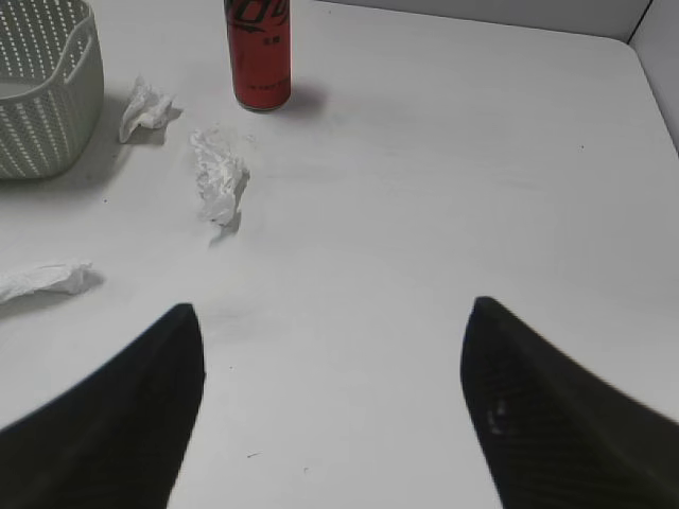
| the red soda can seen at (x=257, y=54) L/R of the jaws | left |
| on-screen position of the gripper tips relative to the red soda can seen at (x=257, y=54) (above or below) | below |
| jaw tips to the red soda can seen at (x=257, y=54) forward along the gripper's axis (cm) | 36.4 |
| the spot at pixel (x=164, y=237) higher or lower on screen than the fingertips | higher |
